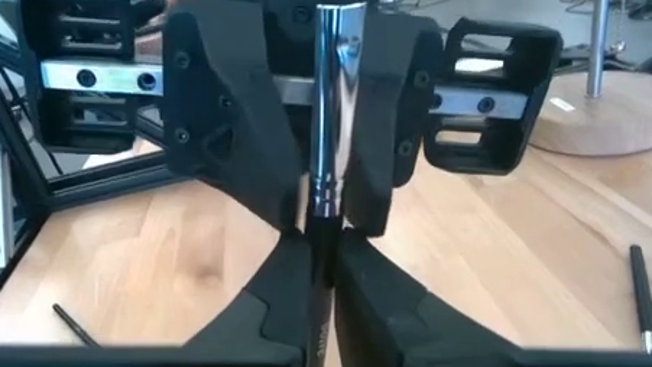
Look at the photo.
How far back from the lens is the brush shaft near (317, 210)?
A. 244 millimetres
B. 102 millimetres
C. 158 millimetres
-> B
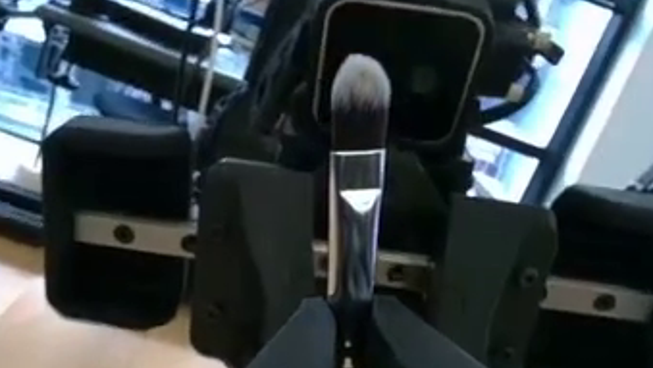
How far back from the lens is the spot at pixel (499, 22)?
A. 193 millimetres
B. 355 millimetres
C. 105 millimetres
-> A
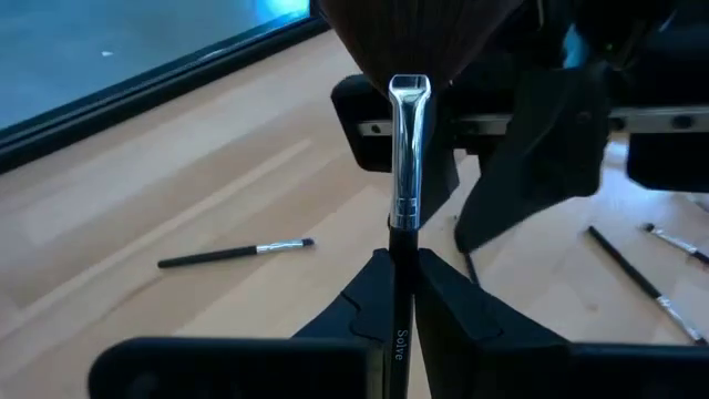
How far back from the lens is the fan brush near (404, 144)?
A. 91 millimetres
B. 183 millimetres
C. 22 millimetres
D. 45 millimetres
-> A
